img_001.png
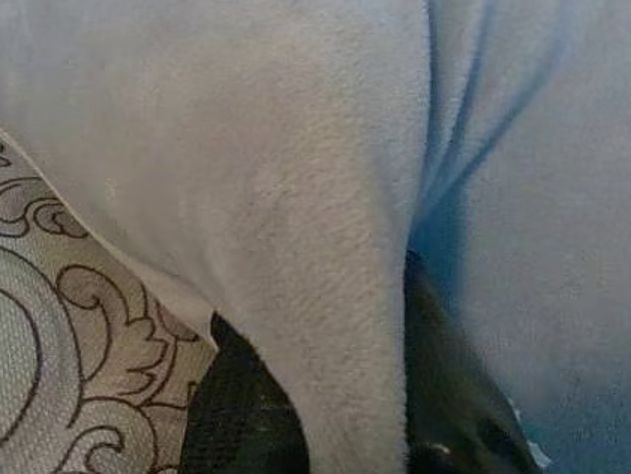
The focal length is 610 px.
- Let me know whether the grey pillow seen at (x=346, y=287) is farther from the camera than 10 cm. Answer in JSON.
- {"result": false}
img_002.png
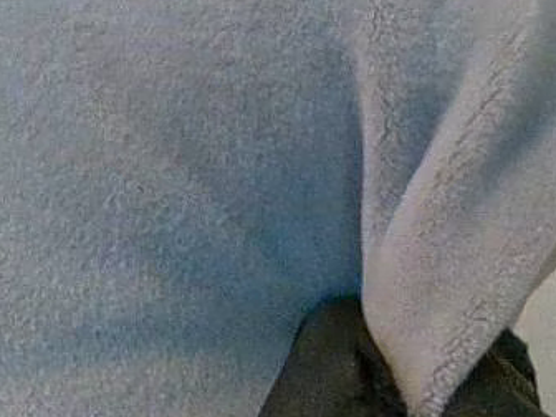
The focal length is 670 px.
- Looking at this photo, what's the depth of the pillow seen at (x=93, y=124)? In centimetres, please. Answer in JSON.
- {"result_cm": 9.5}
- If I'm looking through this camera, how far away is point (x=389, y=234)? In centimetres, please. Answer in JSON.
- {"result_cm": 7.9}
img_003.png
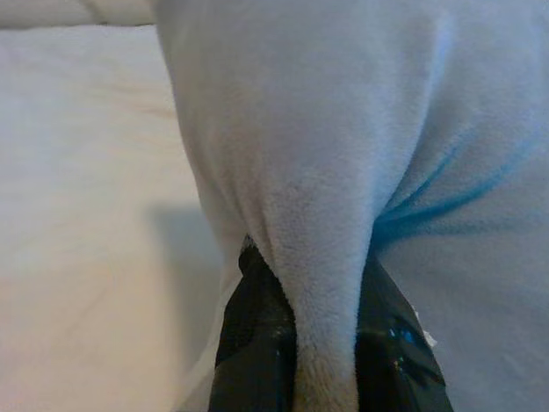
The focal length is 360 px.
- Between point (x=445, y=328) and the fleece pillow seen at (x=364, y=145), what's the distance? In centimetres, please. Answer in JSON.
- {"result_cm": 5.3}
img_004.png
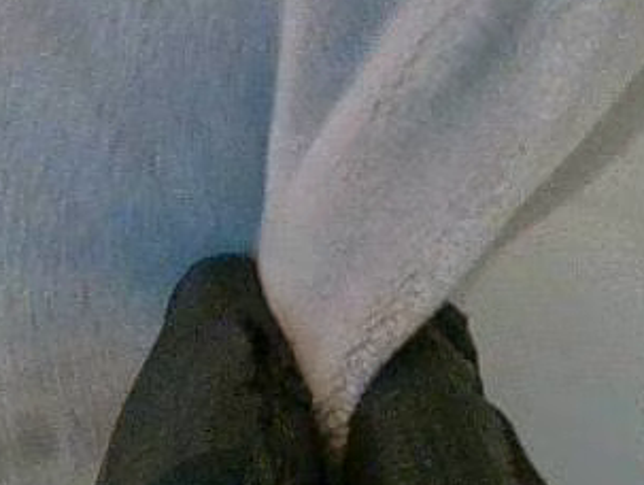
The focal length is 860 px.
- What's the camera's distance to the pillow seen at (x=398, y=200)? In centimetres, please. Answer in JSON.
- {"result_cm": 7.4}
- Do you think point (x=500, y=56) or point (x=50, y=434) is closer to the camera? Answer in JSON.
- {"result": "point (x=500, y=56)"}
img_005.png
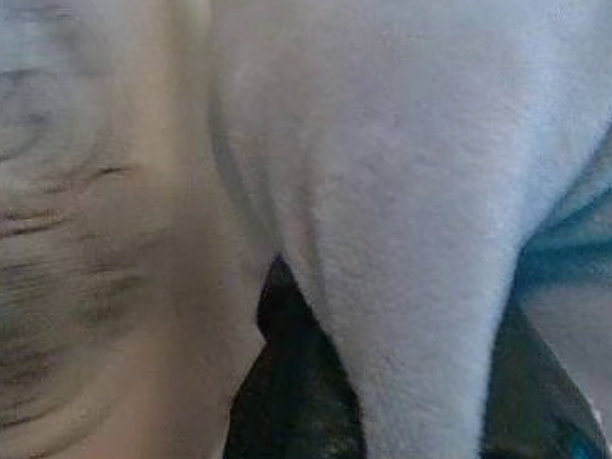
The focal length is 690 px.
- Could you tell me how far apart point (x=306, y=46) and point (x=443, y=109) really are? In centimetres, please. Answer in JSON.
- {"result_cm": 2.2}
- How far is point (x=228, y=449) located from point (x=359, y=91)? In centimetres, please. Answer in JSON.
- {"result_cm": 3.9}
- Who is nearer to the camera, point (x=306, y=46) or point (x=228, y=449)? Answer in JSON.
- {"result": "point (x=228, y=449)"}
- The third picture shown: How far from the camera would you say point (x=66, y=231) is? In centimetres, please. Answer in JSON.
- {"result_cm": 36.4}
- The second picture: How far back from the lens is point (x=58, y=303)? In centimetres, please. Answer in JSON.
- {"result_cm": 9.1}
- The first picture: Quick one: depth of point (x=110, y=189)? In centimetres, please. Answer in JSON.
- {"result_cm": 10.2}
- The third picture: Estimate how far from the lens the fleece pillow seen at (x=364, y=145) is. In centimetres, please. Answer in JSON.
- {"result_cm": 6.8}
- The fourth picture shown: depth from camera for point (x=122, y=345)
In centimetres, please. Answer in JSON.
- {"result_cm": 9.6}
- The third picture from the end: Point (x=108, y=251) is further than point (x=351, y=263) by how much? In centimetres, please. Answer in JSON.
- {"result_cm": 29.0}
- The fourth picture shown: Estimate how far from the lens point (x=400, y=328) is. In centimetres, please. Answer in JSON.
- {"result_cm": 7.4}
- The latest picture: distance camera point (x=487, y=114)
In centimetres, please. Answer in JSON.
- {"result_cm": 6.9}
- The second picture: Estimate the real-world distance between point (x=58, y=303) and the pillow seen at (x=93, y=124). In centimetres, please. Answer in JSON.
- {"result_cm": 2.5}
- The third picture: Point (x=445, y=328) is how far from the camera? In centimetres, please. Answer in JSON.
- {"result_cm": 8.7}
